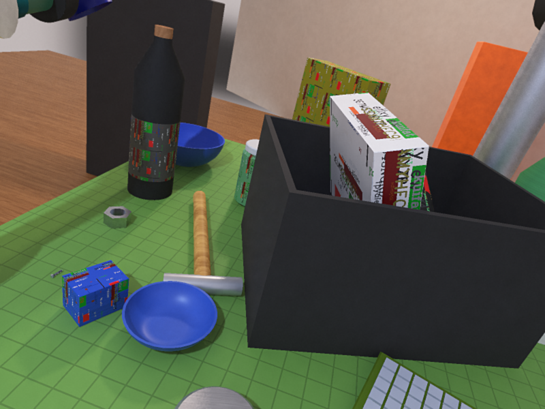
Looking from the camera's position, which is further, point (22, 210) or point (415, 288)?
point (22, 210)

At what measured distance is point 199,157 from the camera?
0.878 metres

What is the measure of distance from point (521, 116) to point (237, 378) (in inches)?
26.55

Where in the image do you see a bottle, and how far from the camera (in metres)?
(155, 119), 0.673 metres

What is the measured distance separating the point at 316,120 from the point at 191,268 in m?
0.409

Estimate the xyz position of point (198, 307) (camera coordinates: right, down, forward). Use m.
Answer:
(-0.097, 0.135, 0.502)

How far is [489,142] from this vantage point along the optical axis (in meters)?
0.751

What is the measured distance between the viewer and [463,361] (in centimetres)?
53.3

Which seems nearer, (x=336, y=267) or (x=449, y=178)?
(x=336, y=267)

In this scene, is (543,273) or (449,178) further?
(449,178)

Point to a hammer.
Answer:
(203, 258)

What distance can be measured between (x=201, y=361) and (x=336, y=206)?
240 millimetres

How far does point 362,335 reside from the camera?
0.487 metres

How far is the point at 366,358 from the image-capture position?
505 mm

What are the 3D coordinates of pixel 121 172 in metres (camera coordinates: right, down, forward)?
(-0.326, -0.068, 0.821)

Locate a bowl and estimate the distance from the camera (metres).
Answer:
[169, 315], 0.489 metres

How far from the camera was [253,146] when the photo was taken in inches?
29.71

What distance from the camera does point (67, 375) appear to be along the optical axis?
39.2 centimetres

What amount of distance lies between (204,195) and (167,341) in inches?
14.16

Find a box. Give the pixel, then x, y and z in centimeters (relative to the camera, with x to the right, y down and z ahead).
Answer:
(374, 153), at (10.8, -5.4, 40.4)

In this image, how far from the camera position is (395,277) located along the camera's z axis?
1.467ft
